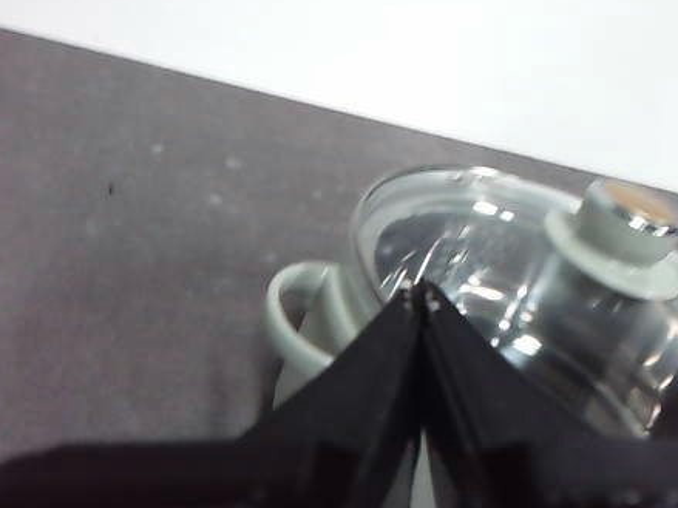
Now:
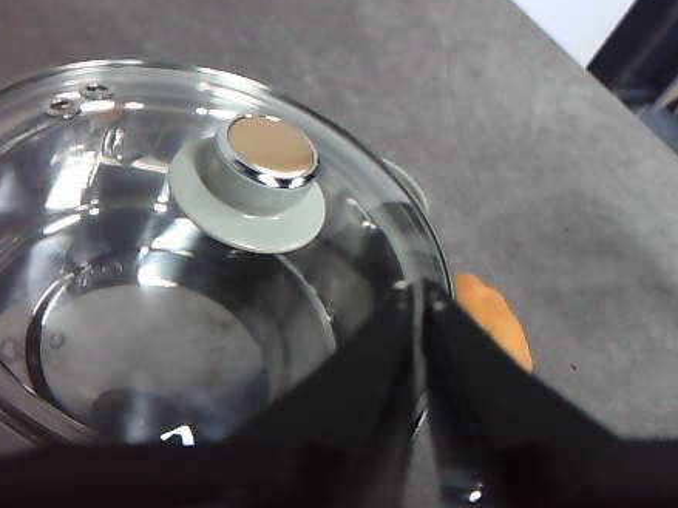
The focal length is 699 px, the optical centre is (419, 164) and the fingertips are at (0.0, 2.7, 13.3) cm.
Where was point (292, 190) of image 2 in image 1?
[656, 239]
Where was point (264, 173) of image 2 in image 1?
[635, 220]
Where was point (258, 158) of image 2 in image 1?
[631, 204]
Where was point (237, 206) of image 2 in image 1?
[607, 250]
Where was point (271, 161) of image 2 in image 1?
[641, 208]
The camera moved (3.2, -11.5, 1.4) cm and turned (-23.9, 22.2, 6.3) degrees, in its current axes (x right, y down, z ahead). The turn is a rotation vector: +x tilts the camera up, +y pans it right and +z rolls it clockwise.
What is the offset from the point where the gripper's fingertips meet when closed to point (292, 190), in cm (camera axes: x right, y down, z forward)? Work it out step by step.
Match in image 1: (656, 239)
Lens distortion: small
With the camera's turn undone = (656, 239) rotated by (23.9, -22.2, -6.3) degrees = (368, -71)
Shift in y = -71 − 190 = -261 px
Pixels from centre = -71 − 164 = -235 px
Depth = (focal length × move down − pixels from centre × move ahead) ÷ shift = (699 × (-11.5) − (-235) × 1.4) ÷ (-261) = (-8038.5 − (-329)) ÷ (-261) = -7709.5 ÷ (-261) = 29.5 cm
Right of the camera = (x − centre x) × depth ÷ focal length = (292 − 419) × 29.5 ÷ 699 = -5.4 cm
Down from the camera = (y − centre y) × depth ÷ focal length = (190 − 164) × 29.5 ÷ 699 = 1.1 cm
From the fingertips = (right, down, depth) − fingertips = (-5.4, 1.1, 29.5) − (0.0, 2.7, 13.3) = (-5.4, -1.6, 16.2) cm
Between the fingers? no
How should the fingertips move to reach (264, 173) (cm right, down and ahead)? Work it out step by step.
Match in image 1: (635, 220)
Lens distortion: small
With the camera's turn undone = (635, 220) rotated by (23.9, -22.2, -6.3) degrees = (347, -90)
Shift in y = -90 − 173 = -263 px
Pixels from centre = -90 − 164 = -254 px
Depth = (focal length × move down − pixels from centre × move ahead) ÷ shift = (699 × (-11.5) − (-254) × 1.4) ÷ (-263) = (-8038.5 − (-355.6)) ÷ (-263) = -7682.9 ÷ (-263) = 29.2 cm
Right of the camera = (x − centre x) × depth ÷ focal length = (264 − 419) × 29.2 ÷ 699 = -6.5 cm
Down from the camera = (y − centre y) × depth ÷ focal length = (173 − 164) × 29.2 ÷ 699 = 0.4 cm
From the fingertips = (right, down, depth) − fingertips = (-6.5, 0.4, 29.2) − (0.0, 2.7, 13.3) = (-6.5, -2.3, 15.9) cm
Between the fingers? no
